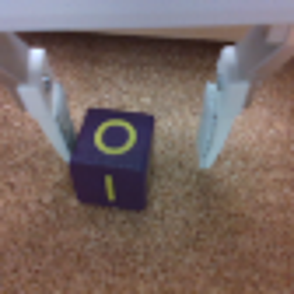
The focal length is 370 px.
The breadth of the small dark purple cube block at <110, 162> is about 0.034 metres.
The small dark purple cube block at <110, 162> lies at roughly 0.162 metres from the camera.
